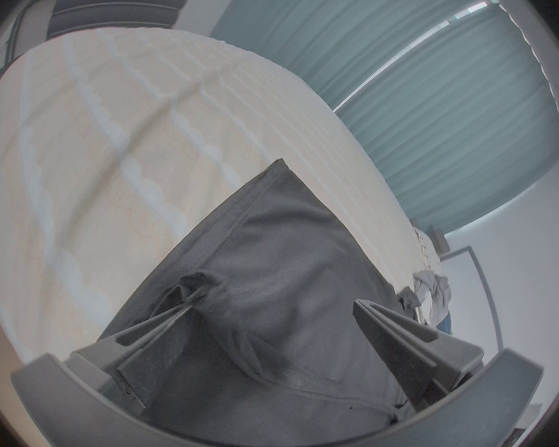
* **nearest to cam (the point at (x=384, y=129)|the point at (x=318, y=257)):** the point at (x=318, y=257)
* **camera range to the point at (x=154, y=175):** 10.8 cm
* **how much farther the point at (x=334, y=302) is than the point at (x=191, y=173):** 4.1 cm
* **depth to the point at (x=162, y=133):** 12.4 cm
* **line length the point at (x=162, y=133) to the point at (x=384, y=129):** 161.9 cm
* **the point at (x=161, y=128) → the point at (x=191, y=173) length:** 6.1 cm
